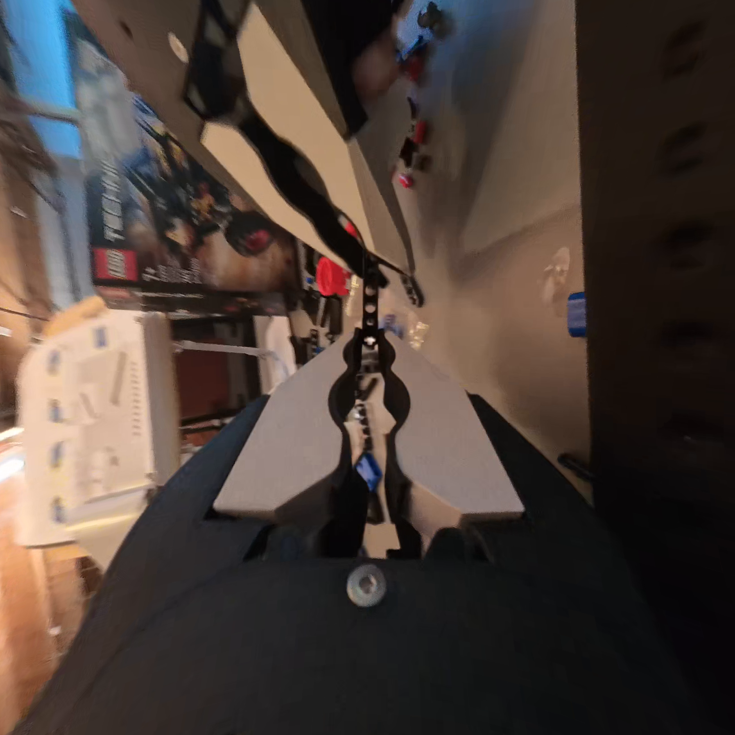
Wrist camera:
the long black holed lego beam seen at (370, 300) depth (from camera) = 15 centimeters
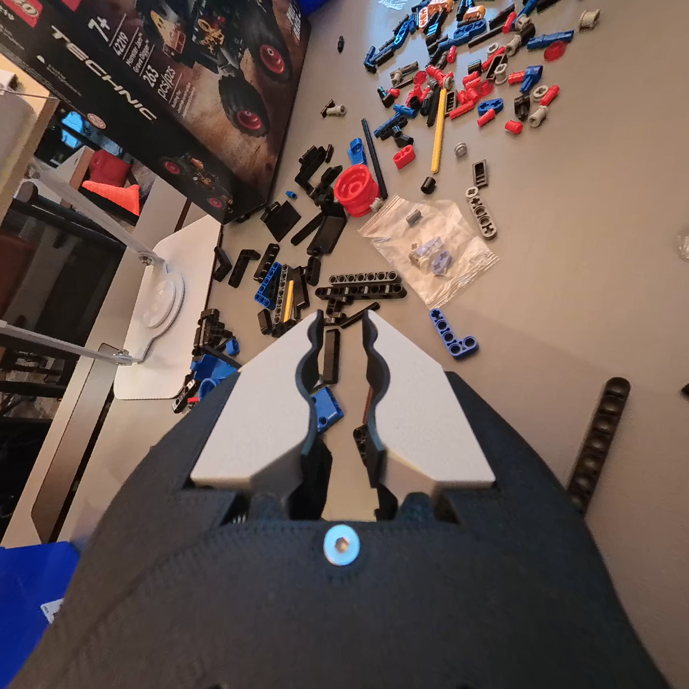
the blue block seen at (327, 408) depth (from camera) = 19 centimeters
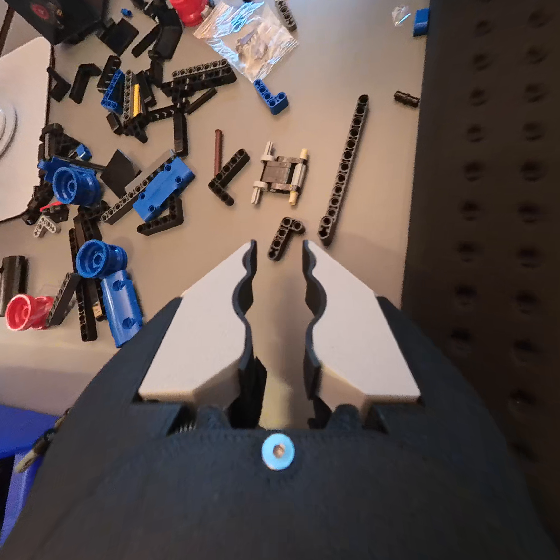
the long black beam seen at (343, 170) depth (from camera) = 17 centimeters
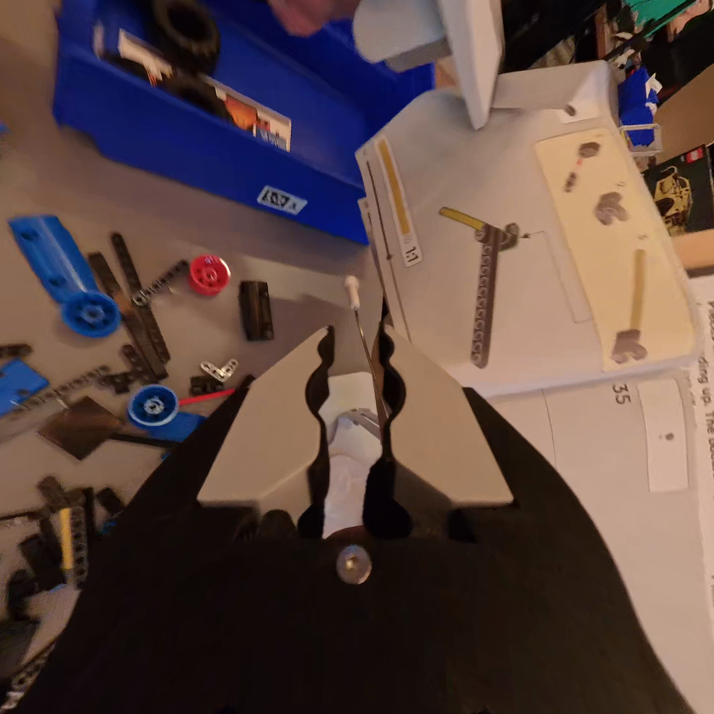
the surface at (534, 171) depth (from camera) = 14 centimeters
